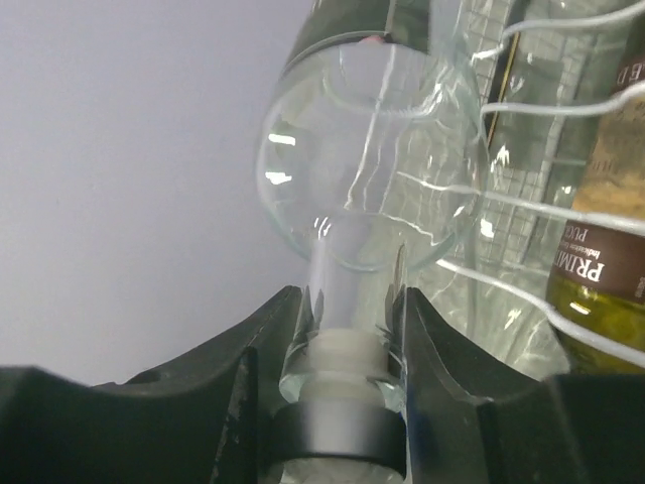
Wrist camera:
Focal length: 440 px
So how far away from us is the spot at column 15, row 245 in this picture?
~26.2 in
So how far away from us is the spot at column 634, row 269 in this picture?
~6.3 in
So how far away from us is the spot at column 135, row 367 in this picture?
~29.4 in
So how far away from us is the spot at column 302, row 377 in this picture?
~4.1 in
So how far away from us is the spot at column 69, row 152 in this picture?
~25.2 in
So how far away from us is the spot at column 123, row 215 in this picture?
~26.5 in
